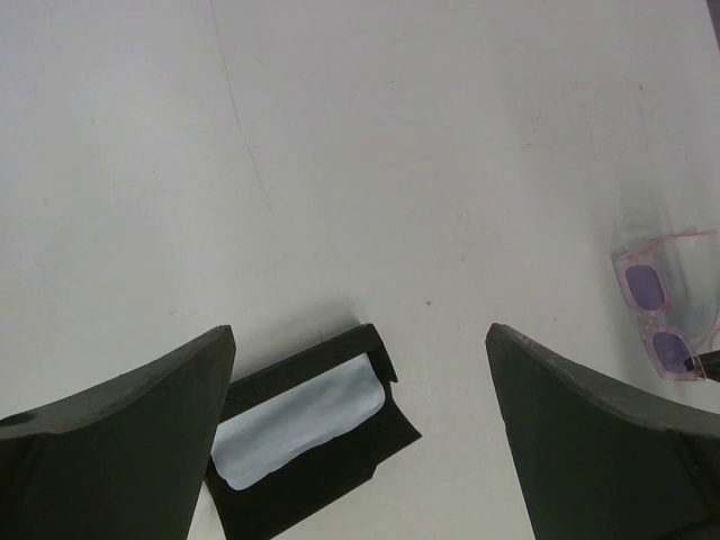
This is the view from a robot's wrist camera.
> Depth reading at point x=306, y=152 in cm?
approximately 38.2 cm
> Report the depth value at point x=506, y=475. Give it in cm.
approximately 40.3 cm
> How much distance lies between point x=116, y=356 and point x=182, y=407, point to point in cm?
approximately 24.8 cm
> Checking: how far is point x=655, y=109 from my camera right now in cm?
approximately 54.2 cm
